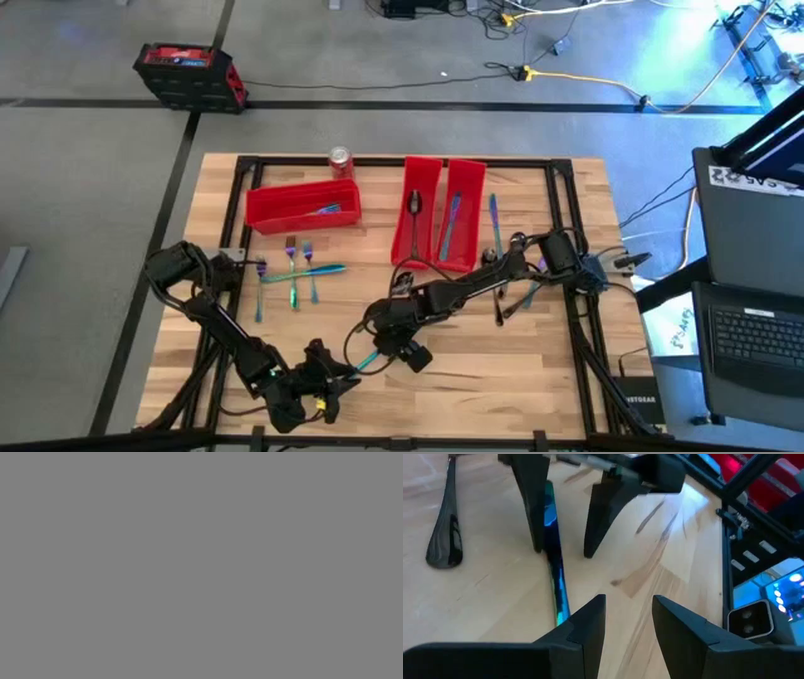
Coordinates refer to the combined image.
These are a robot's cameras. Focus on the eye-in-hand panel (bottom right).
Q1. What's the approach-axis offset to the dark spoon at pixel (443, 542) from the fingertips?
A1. 4.4 centimetres.

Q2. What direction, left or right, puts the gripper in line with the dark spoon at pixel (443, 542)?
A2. Left.

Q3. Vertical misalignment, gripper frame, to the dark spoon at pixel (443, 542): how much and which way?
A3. 2.4 centimetres up.

